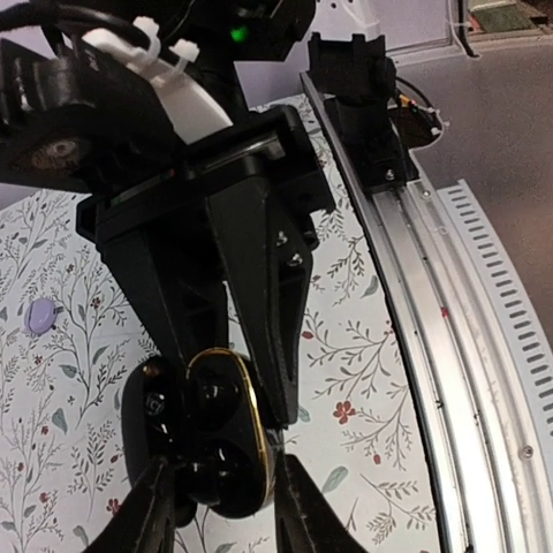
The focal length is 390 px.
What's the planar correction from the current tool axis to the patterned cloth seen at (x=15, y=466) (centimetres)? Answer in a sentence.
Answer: The in-plane displacement from the gripper axis to the patterned cloth seen at (x=15, y=466) amounts to 24.0 centimeters to the left and 27.5 centimeters down.
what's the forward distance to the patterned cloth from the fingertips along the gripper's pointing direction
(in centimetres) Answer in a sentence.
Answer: The patterned cloth lies ahead of the gripper tips, along the gripper axis, by 17.7 centimeters.
